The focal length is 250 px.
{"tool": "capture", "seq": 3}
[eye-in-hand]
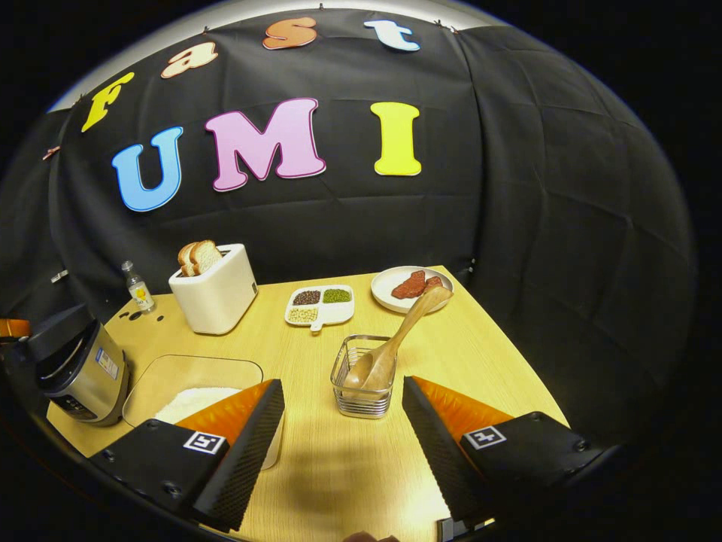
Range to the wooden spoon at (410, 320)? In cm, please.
26.8 cm
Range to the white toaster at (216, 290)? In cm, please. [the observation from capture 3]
43.4 cm
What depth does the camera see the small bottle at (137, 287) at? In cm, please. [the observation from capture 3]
47.7 cm
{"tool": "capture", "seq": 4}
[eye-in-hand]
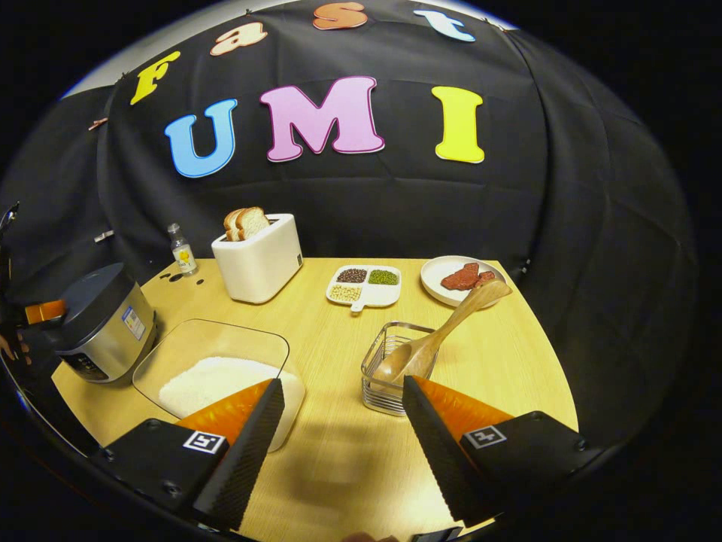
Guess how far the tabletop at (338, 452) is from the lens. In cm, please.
20.9 cm
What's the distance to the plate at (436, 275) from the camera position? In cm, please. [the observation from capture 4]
56.9 cm
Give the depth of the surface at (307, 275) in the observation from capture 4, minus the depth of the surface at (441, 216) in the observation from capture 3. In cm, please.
-22.2 cm
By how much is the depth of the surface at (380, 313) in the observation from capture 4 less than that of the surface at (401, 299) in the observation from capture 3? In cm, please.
11.4 cm
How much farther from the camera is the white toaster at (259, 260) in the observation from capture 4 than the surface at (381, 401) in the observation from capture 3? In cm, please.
20.4 cm
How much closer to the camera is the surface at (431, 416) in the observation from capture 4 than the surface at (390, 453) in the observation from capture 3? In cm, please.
12.9 cm
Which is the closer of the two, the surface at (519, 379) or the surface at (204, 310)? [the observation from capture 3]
the surface at (519, 379)
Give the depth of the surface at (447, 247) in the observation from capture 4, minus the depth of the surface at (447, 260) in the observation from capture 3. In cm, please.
-14.2 cm
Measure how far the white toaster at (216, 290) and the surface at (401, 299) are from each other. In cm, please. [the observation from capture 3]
41.9 cm
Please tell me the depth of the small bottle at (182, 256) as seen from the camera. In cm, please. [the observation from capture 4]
58.3 cm
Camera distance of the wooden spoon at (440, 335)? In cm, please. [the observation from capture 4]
24.2 cm
